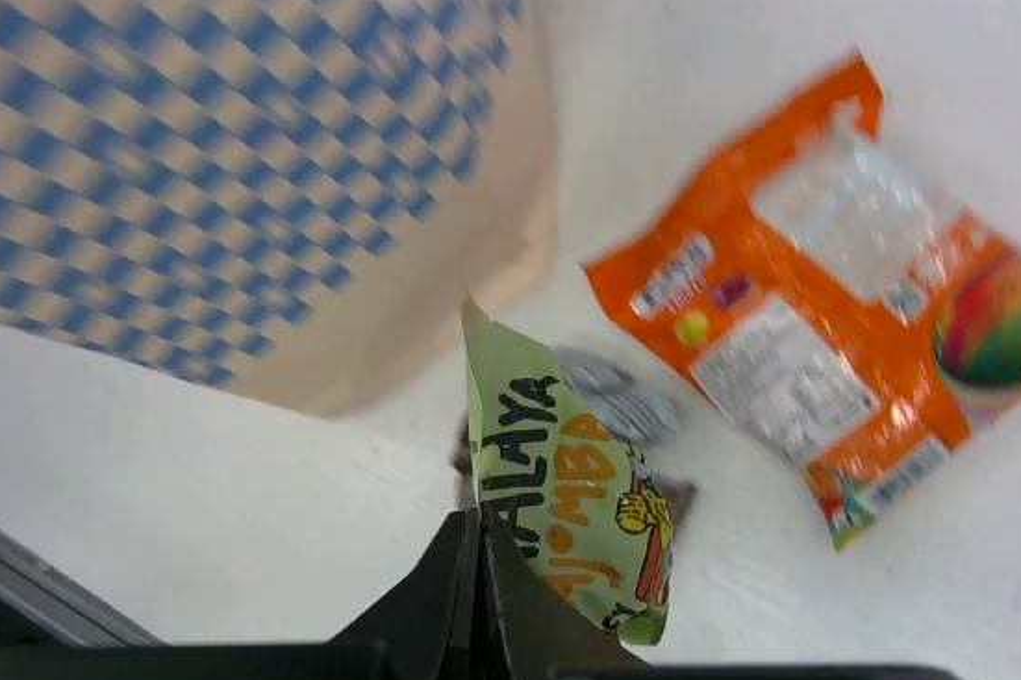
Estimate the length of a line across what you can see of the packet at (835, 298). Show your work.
True span ≈ 13.7 cm
Opposite edges: (710, 160), (964, 440)
Span in the image = √((964 − 710)² + (440 − 160)²) = 378 px
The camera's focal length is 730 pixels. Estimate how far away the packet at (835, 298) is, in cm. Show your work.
Distance from the camera = focal length × true span / span in the image = 730 × 13.7 / 378 = 26.5 cm
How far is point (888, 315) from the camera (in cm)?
25.6
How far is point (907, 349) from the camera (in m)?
0.256
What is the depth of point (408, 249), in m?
0.322
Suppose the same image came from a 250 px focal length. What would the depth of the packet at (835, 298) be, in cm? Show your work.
Distance from the camera = focal length × true span / span in the image = 250 × 13.7 / 378 = 9.1 cm
